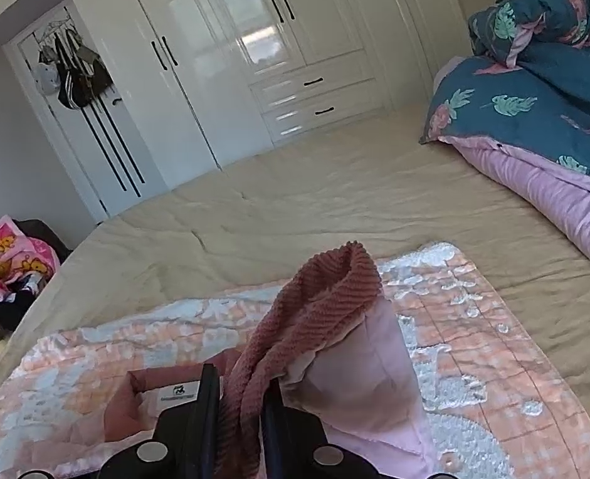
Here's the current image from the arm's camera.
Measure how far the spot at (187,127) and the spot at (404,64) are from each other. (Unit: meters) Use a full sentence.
Measured point to point, the spot at (187,127) and the spot at (404,64) are 1.50 meters apart.
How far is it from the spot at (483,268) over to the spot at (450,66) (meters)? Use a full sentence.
The spot at (450,66) lies at a distance from the spot at (483,268) of about 0.93 meters.
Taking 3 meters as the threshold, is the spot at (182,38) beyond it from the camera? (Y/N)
N.
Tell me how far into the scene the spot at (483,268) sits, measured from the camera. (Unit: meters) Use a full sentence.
The camera depth at the spot at (483,268) is 0.56 meters.
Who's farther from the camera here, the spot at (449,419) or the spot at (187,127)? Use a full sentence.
Of the pair the spot at (449,419) and the spot at (187,127), the one farther out is the spot at (187,127).
